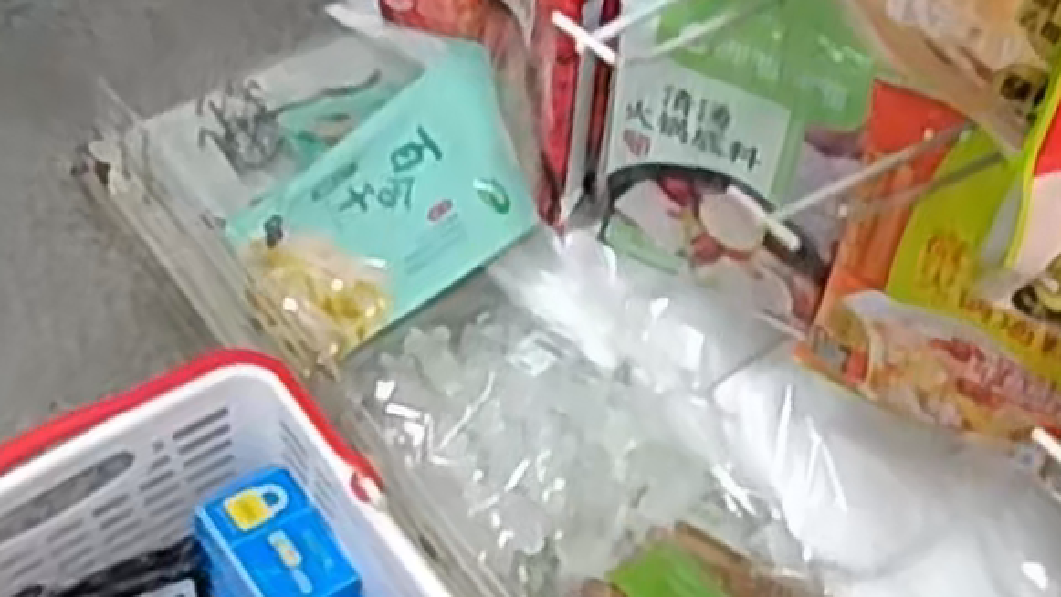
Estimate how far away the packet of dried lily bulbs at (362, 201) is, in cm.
93.8
